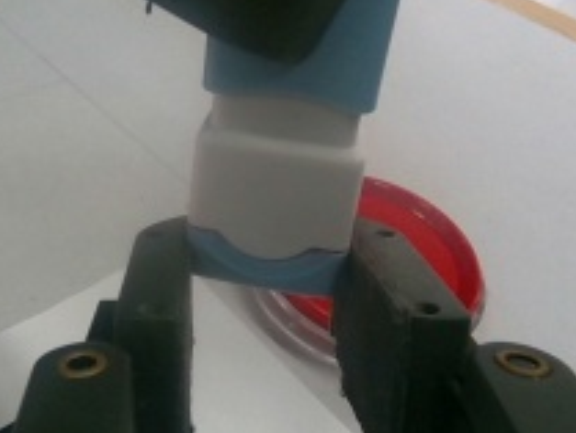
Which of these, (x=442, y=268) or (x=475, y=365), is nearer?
(x=475, y=365)

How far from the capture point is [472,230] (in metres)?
0.249

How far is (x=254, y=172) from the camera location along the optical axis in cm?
7.7

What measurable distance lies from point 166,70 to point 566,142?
198mm

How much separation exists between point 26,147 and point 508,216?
0.647 feet

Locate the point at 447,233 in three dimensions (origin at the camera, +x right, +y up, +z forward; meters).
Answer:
(0.055, -0.006, 0.220)

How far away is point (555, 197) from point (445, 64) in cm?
10.6

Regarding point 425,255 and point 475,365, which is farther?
point 425,255

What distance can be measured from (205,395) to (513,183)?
177 mm

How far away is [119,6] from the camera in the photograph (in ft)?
1.039

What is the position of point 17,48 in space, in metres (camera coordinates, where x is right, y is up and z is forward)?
(-0.126, 0.079, 0.268)

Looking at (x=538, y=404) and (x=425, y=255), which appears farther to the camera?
(x=425, y=255)

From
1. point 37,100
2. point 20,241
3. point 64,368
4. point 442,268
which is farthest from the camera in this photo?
point 37,100

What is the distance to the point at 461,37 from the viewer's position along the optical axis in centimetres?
37.6

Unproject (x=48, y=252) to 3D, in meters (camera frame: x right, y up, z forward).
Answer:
(-0.079, -0.012, 0.190)

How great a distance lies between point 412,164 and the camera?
0.273m

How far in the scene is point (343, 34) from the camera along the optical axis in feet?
0.263

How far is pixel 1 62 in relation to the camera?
0.257 m

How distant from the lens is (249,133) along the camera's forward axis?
0.247 ft

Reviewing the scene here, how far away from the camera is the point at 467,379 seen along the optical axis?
0.072 metres

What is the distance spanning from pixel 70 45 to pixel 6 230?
0.404ft

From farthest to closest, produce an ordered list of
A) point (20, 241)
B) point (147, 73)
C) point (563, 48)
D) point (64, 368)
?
1. point (563, 48)
2. point (147, 73)
3. point (20, 241)
4. point (64, 368)

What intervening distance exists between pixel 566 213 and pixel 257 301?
150 millimetres
